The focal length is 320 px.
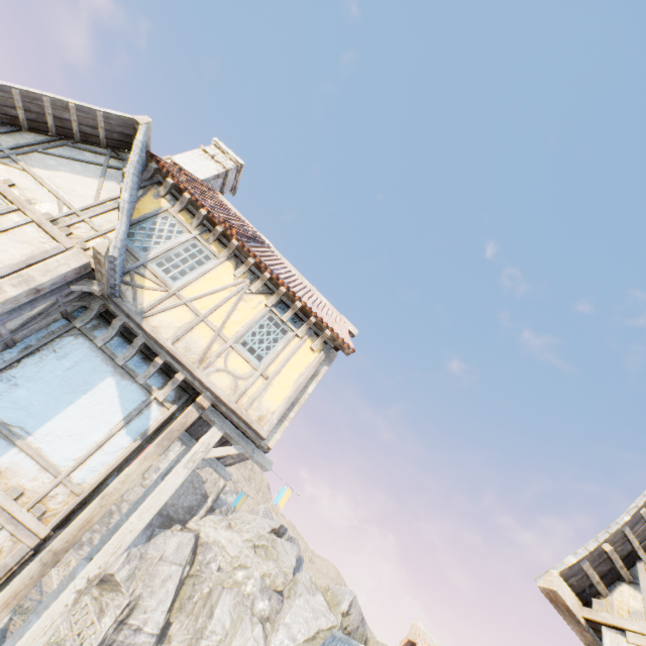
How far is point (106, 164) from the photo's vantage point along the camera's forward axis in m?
7.02

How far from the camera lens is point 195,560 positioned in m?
34.7

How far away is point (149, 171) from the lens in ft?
24.8

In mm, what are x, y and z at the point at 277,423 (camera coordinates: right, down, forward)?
(-944, 2064, 6637)

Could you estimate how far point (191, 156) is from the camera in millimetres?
11211

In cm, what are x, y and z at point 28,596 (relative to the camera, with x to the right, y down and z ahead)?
(-1633, 1515, 1792)

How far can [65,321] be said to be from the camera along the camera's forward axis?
19.8 feet

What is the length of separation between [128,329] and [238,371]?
230 centimetres

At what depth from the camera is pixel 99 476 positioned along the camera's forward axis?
530cm

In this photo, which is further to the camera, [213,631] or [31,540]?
[213,631]

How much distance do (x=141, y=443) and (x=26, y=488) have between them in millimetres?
1555

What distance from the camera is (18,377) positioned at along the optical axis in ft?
17.5

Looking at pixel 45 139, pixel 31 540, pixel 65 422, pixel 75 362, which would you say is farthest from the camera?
pixel 45 139

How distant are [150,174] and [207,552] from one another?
4135 cm

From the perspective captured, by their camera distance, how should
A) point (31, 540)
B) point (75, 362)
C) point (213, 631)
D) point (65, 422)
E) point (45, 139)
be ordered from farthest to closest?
1. point (213, 631)
2. point (45, 139)
3. point (75, 362)
4. point (65, 422)
5. point (31, 540)

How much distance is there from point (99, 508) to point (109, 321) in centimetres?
329

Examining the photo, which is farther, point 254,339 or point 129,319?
point 254,339

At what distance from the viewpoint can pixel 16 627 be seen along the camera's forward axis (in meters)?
14.3

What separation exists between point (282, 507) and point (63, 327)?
17.8 feet

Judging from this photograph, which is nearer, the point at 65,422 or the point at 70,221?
the point at 65,422

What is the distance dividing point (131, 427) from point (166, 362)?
1.30 m

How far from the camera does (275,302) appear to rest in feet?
25.8

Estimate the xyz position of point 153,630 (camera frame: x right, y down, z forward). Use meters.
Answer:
(-14.90, 27.09, 28.47)
